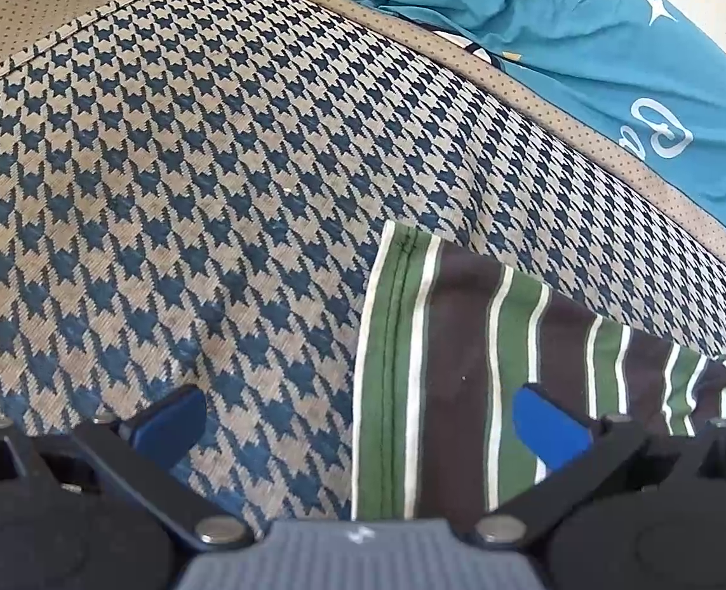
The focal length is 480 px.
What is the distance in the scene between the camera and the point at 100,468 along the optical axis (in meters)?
0.07

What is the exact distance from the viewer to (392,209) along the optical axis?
0.964ft

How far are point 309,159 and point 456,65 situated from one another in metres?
0.21

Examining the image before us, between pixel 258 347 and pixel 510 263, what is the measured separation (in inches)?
6.95

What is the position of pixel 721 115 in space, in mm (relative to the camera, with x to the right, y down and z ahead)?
(384, -187, 374)

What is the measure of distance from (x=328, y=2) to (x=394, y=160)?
0.695 ft

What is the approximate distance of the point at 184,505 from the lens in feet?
0.21

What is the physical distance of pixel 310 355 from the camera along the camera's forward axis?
221mm

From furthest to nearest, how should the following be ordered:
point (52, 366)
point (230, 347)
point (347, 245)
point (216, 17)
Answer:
point (216, 17)
point (347, 245)
point (230, 347)
point (52, 366)

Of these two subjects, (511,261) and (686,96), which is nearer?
(511,261)

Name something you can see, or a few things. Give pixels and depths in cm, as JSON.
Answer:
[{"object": "blue bedding", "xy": [540, 19], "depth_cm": 38.3}, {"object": "bed cover", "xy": [159, 197], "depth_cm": 23.2}]

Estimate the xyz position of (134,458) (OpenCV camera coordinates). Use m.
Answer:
(-0.041, 0.030, 0.076)

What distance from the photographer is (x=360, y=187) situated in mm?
293

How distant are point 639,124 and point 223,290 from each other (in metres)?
0.43

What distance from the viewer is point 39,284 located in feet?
0.59

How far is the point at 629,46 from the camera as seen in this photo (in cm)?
37.2

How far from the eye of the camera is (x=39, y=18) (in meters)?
0.26

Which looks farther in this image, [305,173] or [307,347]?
[305,173]
